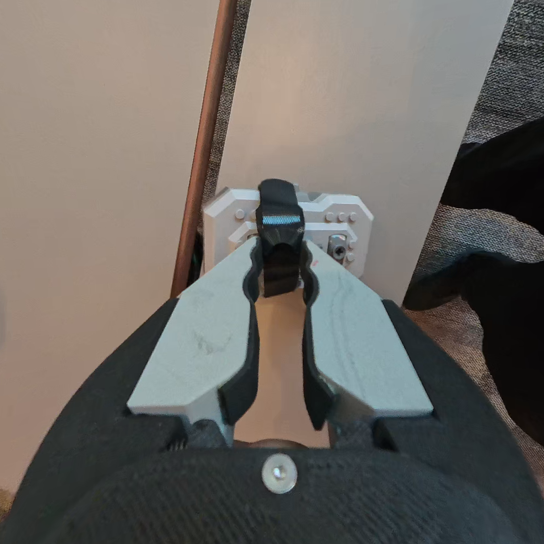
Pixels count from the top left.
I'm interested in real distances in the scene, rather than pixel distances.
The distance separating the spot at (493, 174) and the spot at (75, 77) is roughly 0.554 m.
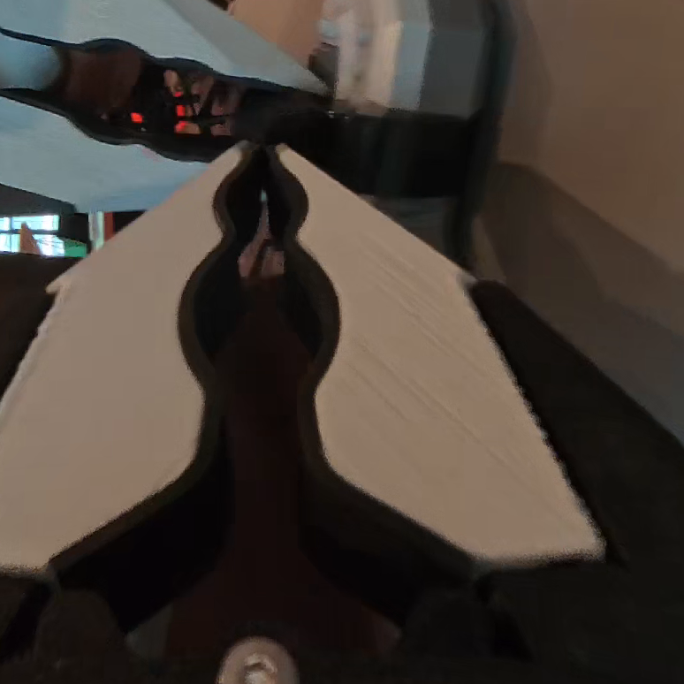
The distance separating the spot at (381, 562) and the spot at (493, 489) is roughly 0.013 m.
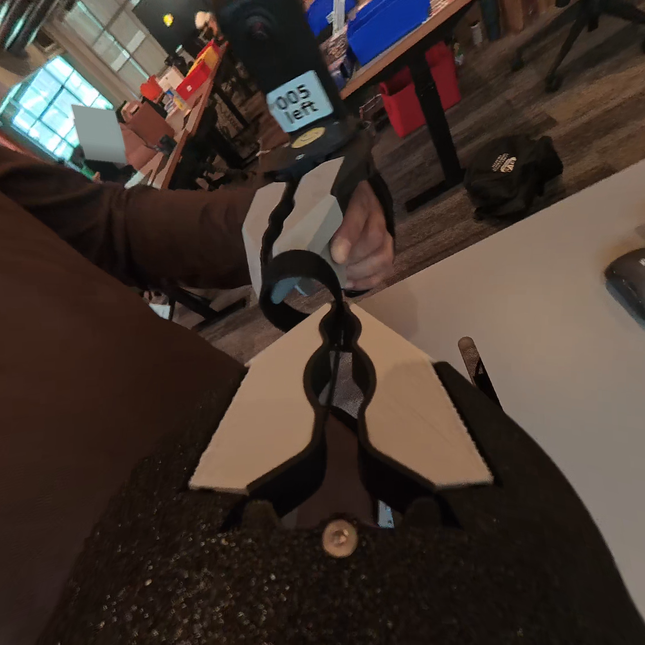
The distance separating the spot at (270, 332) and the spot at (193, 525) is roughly 1.961 m.
